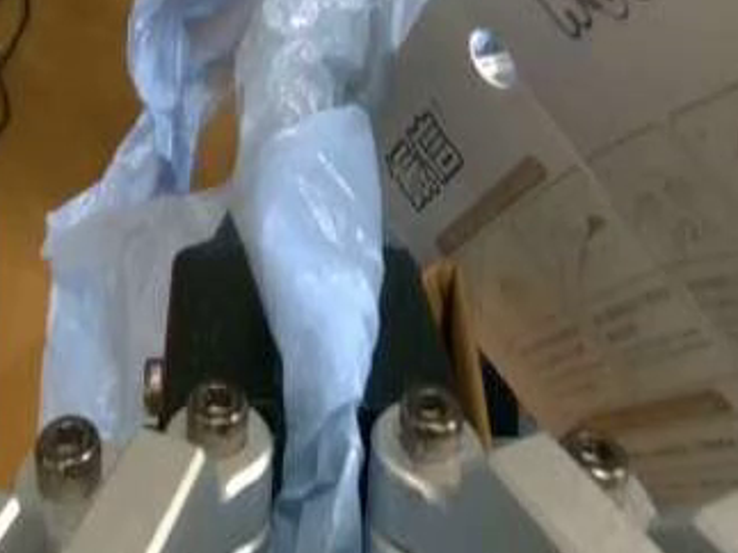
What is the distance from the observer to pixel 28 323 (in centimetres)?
88.4

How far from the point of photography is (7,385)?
83.6cm

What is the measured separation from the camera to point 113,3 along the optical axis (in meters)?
1.201

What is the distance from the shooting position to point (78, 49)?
111.6 cm

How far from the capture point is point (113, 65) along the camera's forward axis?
1.145 m

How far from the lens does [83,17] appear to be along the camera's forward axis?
1.151 m

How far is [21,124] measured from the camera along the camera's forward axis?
1000mm
